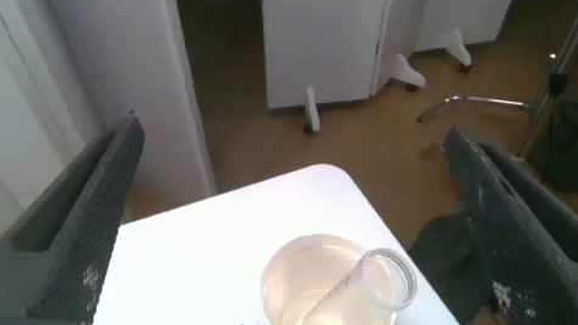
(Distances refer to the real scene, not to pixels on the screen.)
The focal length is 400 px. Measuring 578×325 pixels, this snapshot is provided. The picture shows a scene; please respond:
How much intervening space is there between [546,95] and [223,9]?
68.80 inches

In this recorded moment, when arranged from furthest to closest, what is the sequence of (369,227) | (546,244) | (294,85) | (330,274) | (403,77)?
(403,77) > (294,85) > (369,227) > (330,274) > (546,244)

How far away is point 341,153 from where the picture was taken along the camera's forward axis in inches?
55.53

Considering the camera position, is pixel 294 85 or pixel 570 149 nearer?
pixel 570 149

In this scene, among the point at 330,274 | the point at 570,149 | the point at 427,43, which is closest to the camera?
the point at 330,274

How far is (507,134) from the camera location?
57.67 inches

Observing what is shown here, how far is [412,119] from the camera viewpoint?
1527 millimetres

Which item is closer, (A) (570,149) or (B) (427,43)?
(A) (570,149)

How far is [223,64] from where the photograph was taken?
1795 mm

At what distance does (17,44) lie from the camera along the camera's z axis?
24.33 inches

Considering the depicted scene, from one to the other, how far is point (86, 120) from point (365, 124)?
3.201 ft

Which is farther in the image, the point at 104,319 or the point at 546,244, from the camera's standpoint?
the point at 104,319

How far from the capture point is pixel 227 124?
4.971ft

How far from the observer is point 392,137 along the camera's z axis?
1460mm

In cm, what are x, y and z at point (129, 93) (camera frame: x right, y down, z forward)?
(-40.5, -17.3, 97.3)

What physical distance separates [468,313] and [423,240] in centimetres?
19.2

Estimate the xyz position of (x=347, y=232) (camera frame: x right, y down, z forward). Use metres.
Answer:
(0.050, 0.061, 0.355)

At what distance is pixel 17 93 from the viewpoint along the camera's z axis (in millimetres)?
670

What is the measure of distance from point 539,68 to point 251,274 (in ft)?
6.109

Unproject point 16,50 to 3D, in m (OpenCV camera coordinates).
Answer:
(-0.454, -0.186, 0.622)

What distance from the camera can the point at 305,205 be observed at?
37.5 centimetres

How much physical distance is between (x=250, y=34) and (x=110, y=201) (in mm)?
1973

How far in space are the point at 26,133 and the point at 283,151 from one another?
0.828m
